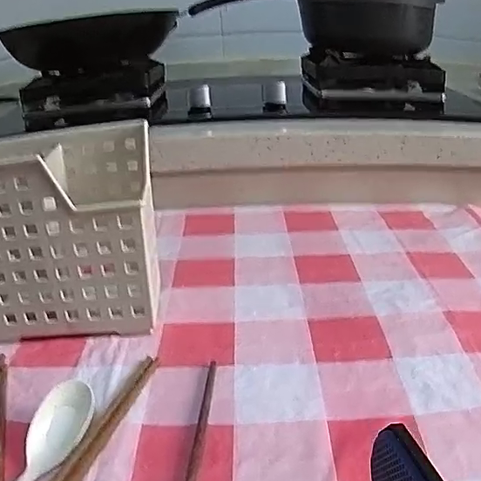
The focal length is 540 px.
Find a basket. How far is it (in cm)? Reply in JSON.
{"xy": [52, 224], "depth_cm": 36.9}
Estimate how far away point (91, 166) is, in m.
0.42
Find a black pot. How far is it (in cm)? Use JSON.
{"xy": [367, 11], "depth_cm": 67.8}
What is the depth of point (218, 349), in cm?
39.0
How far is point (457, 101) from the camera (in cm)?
72.0
